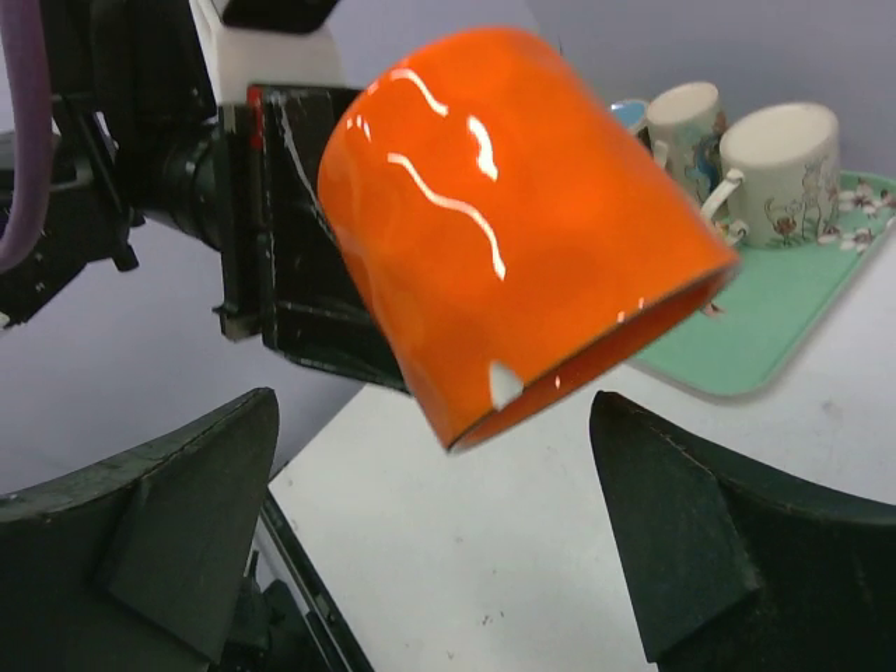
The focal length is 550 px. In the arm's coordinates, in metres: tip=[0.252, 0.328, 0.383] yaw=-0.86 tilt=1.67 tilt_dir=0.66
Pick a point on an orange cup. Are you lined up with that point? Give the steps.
Orange cup: at (521, 245)
Where the gripper would land if it went straight down: below the picture
Gap right in the picture ~ 0.042 m
Gap up in the picture ~ -0.006 m (as if seen from straight overhead; perspective puts the point's pixel above the landing spot)
Picture right, in the arm's axes = (cos(yaw), sin(yaw)) = (cos(-0.86), sin(-0.86)) = (0.652, -0.758)
Picture up, in the arm's axes = (-sin(yaw), cos(yaw)) = (0.758, 0.652)
Move = gap right * picture right + gap up * picture up = 0.042 * (0.652, -0.758) + (-0.006) * (0.758, 0.652) = (0.023, -0.036) m
New position = tip + move = (0.252, 0.328) + (0.023, -0.036) = (0.275, 0.292) m
Distance to move = sqrt(0.023**2 + (-0.036)**2) = 0.043 m
Lined up (within 0.02 m)? 0.043 >= 0.02, so no
